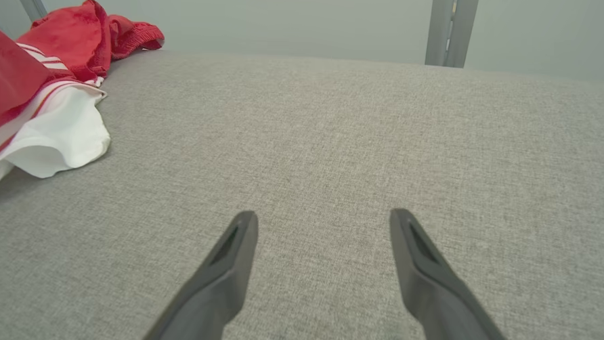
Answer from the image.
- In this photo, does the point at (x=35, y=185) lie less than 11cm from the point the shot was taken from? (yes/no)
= No.
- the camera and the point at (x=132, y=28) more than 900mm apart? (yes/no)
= No.
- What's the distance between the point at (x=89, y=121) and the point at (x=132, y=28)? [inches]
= 9.8
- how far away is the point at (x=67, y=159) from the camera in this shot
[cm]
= 24.8
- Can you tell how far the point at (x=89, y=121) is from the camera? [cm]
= 29.1
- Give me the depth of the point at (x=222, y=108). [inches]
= 11.7
